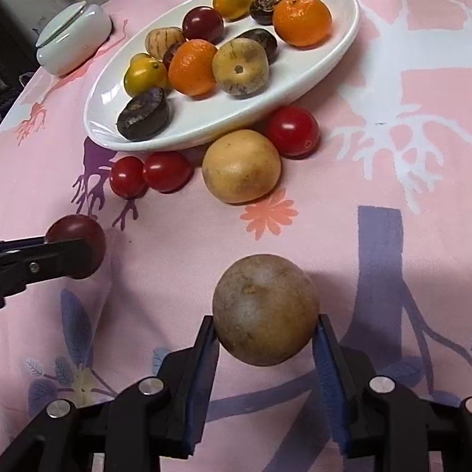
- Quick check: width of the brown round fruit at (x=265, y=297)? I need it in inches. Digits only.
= 1.5
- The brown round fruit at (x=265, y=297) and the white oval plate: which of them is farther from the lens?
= white oval plate
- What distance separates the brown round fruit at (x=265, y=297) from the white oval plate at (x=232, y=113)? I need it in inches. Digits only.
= 4.5
